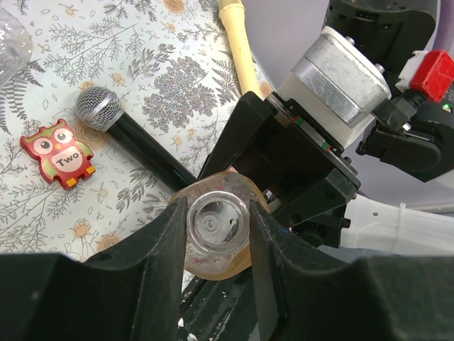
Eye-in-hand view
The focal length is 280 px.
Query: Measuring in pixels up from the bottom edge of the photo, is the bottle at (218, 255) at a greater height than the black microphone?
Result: No.
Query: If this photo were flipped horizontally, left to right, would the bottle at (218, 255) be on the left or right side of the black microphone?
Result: Left.
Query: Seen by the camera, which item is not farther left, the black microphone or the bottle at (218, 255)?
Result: The bottle.
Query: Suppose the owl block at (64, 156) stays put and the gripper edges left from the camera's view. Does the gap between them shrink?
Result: Yes.
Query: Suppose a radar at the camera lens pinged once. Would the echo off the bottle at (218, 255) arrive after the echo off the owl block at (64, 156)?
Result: No.
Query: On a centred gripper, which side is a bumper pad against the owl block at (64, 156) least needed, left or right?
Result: Right.
